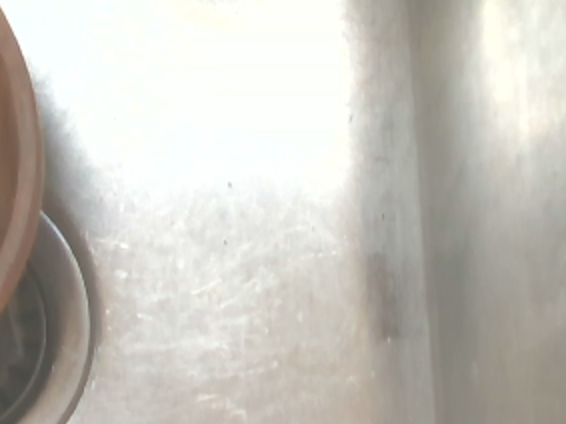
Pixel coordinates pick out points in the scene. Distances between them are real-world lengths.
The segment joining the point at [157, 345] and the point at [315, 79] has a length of 86 millimetres.
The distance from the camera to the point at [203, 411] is 327 millimetres.
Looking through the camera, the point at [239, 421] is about 327 millimetres away.
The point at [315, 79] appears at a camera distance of 341 millimetres.
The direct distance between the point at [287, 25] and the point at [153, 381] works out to 106 millimetres.
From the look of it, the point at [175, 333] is 330 millimetres from the camera.
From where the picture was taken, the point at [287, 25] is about 343 millimetres away.
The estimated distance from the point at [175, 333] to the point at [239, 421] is 30 millimetres.
